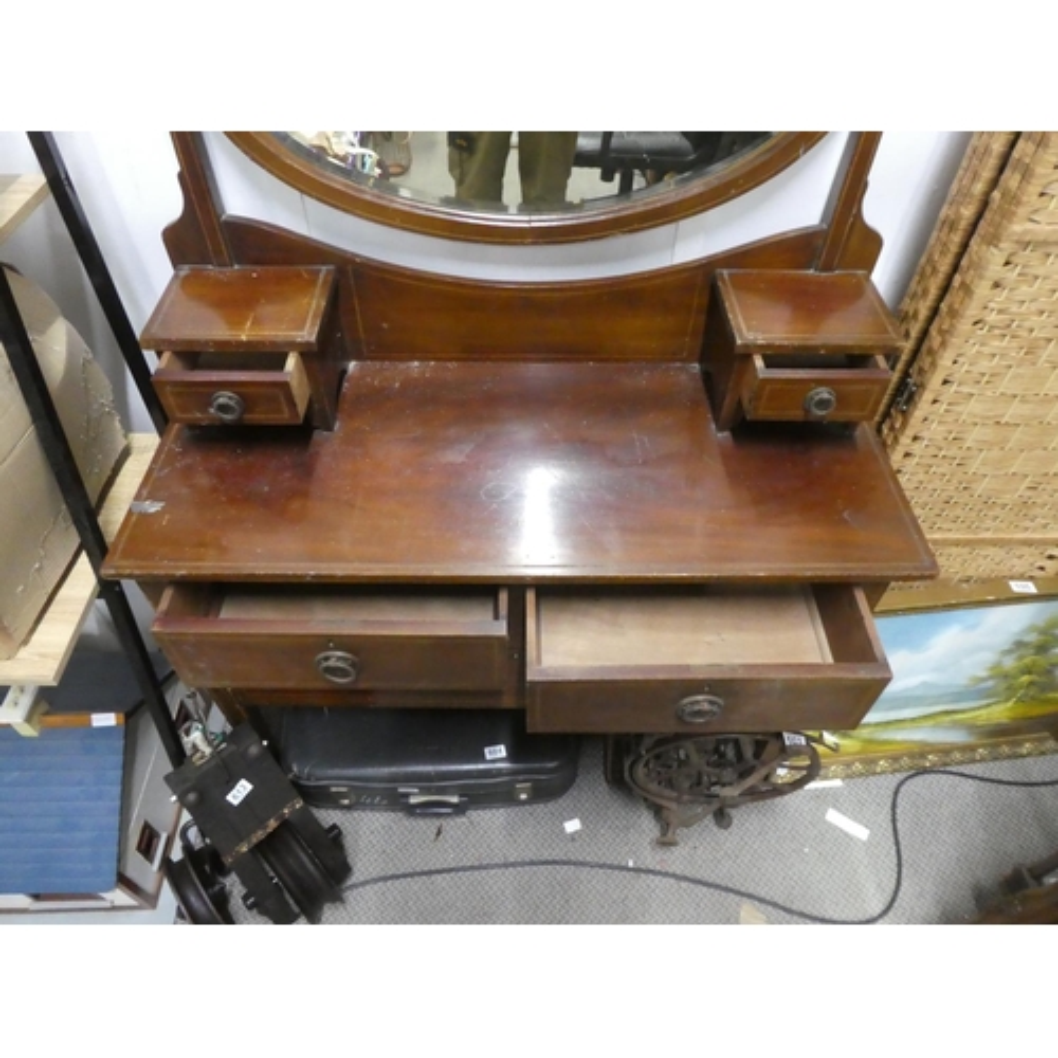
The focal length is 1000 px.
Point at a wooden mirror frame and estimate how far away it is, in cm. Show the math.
Location: (527, 225)
Edge pixels: (244, 153), (824, 136)
Size in the image = √((824 - 244)² + (153 - 136)²) = 580 px
Physical size ≈ 77.2 cm
Distance from the camera = focal length × physical size / size in the image = 1000 × 77.2 / 580 = 133.1 cm
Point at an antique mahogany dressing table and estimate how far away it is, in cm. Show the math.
Location: (525, 479)
Edge pixels: (151, 466), (906, 504)
Size in the image = √((906 - 151)² + (504 - 466)²) = 756 px
Physical size ≈ 100.8 cm
Distance from the camera = focal length × physical size / size in the image = 1000 × 100.8 / 756 = 133.3 cm
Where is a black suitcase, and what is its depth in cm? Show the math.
Location: (420, 758)
Edge pixels: (271, 745), (576, 767)
Size in the image = √((576 - 271)² + (767 - 745)²) = 306 px
Physical size ≈ 51.2 cm
Distance from the camera = focal length × physical size / size in the image = 1000 × 51.2 / 306 = 167.3 cm
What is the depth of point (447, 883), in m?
1.740
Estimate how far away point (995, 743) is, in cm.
192.8
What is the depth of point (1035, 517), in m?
1.703
